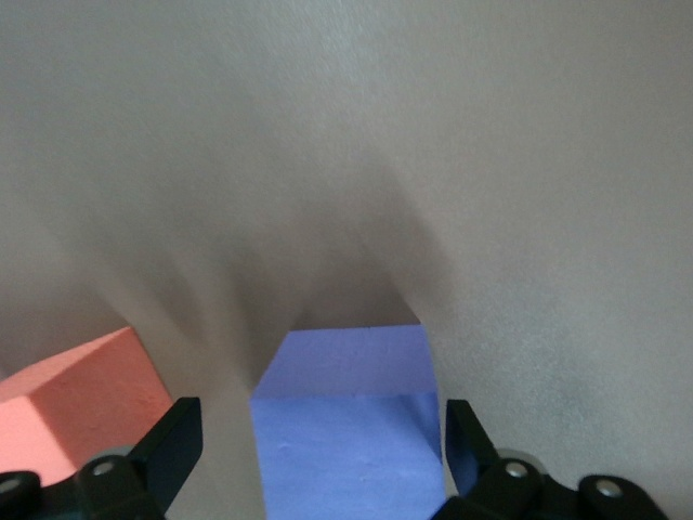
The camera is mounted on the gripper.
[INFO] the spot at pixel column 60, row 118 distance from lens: 177 millimetres.
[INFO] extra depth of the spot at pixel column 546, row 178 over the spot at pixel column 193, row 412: 22 millimetres.
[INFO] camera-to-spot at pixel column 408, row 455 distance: 132 millimetres.
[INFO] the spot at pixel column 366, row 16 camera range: 159 millimetres.
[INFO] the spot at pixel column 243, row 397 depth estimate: 198 millimetres.
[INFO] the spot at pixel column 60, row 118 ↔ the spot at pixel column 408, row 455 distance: 193 millimetres.
